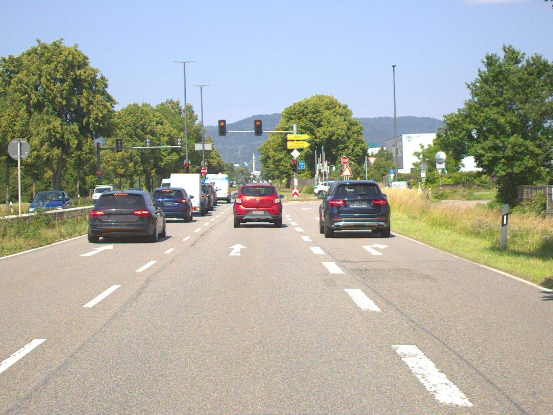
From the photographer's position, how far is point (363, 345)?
11144 mm

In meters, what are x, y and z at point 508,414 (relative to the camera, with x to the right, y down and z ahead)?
(1.53, 1.35, 7.81)

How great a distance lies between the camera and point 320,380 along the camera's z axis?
30.3 ft

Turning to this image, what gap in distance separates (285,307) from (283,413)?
21.9ft

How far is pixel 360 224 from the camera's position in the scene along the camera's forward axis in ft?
106

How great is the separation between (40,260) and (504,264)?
904cm

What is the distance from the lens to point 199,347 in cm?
1093

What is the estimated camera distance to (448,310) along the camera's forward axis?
1427cm

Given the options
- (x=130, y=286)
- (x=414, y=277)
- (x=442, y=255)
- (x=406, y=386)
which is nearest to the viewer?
(x=406, y=386)

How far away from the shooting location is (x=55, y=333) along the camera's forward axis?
1205 centimetres

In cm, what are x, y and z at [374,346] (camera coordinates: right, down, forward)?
(92, 129, 1108)

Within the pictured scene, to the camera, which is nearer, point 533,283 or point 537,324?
point 537,324

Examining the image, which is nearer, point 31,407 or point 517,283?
point 31,407

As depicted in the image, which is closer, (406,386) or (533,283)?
(406,386)

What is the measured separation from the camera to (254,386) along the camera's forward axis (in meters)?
8.85

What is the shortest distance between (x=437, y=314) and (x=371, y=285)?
396 centimetres

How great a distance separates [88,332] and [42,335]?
1.55 ft

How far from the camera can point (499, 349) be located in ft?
35.8

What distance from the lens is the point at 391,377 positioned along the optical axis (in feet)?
30.6

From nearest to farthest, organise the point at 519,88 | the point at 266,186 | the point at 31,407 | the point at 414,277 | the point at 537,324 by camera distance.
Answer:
the point at 31,407, the point at 537,324, the point at 414,277, the point at 266,186, the point at 519,88

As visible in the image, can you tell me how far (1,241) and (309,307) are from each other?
12.7 meters

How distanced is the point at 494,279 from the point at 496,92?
47935mm

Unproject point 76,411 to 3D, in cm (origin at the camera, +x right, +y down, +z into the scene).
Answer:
(-134, 136, 795)
